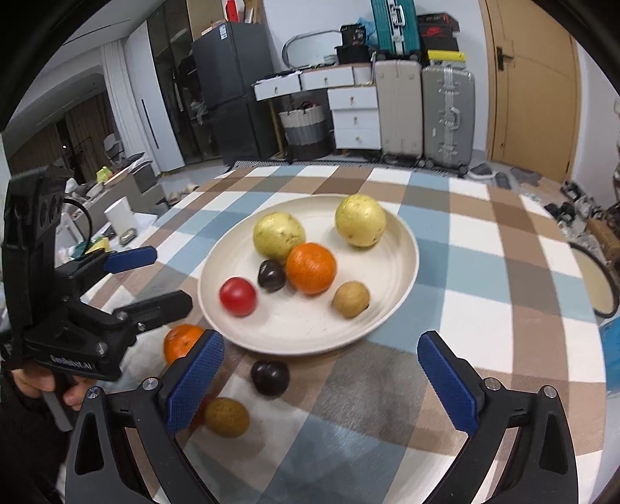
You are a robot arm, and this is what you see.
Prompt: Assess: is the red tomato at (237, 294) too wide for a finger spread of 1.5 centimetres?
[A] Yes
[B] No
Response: A

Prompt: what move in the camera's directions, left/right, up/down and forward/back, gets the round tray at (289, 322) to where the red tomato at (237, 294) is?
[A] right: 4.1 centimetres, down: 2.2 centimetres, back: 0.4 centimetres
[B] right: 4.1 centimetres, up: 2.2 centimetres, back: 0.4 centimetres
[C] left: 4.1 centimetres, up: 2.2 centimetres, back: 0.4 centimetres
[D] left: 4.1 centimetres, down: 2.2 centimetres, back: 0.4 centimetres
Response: C

